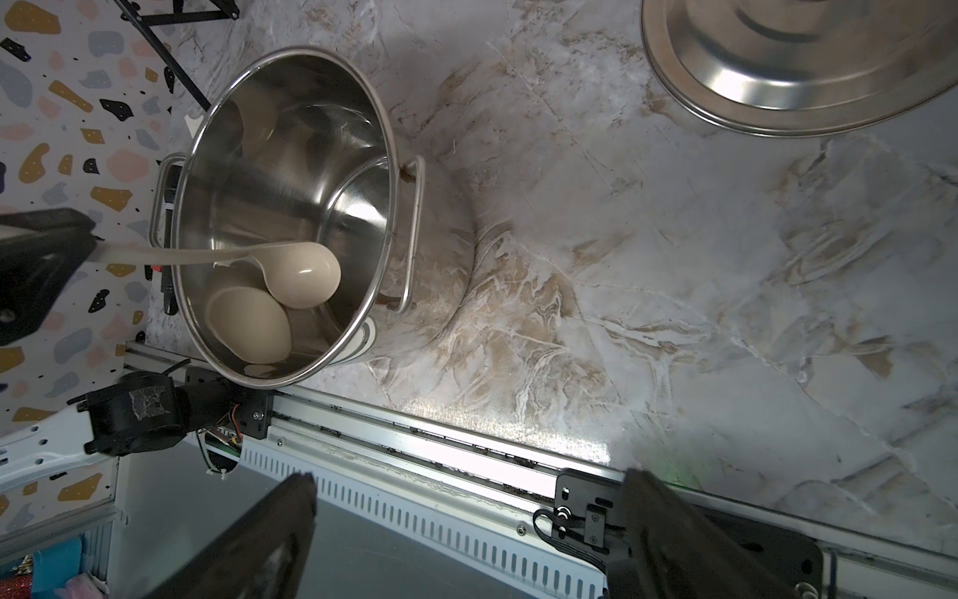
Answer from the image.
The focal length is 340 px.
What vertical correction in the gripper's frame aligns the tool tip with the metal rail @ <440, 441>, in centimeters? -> down by 22.5
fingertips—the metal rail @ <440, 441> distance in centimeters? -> 31.4
